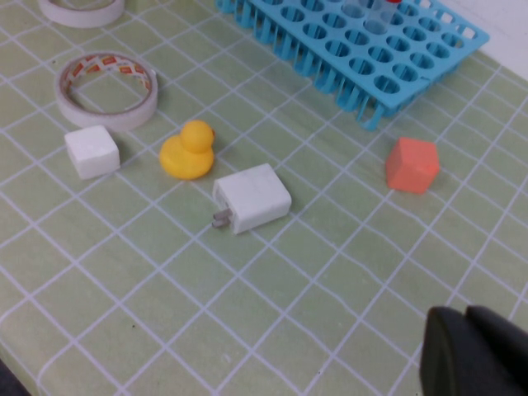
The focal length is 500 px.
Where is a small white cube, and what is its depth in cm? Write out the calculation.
Position in the image: (92, 148)
Opposite edges: (86, 127), (100, 175)
Size in pixels = √((100 - 86)² + (175 - 127)²) = 50 px
True size ≈ 4.2 cm
Depth = focal length · true size / size in pixels = 500 · 4.2 / 50 = 42.0 cm
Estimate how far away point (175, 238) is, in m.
0.414
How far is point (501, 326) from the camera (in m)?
0.100
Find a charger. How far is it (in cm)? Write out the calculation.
Position in the image: (252, 197)
Opposite edges: (221, 208), (285, 187)
Size in pixels = √((285 - 221)² + (208 - 187)²) = 67 px
True size ≈ 5.8 cm
Depth = focal length · true size / size in pixels = 500 · 5.8 / 67 = 43.3 cm
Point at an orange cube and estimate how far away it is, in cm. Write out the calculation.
Position in the image: (413, 164)
Opposite edges: (387, 160), (438, 170)
Size in pixels = √((438 - 387)² + (170 - 160)²) = 52 px
True size ≈ 5.0 cm
Depth = focal length · true size / size in pixels = 500 · 5.0 / 52 = 48.1 cm
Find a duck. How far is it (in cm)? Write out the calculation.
Position in the image: (186, 153)
Opposite edges: (166, 173), (214, 132)
Size in pixels = √((214 - 166)² + (173 - 132)²) = 63 px
True size ≈ 5.5 cm
Depth = focal length · true size / size in pixels = 500 · 5.5 / 63 = 43.7 cm
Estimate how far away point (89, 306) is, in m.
0.370
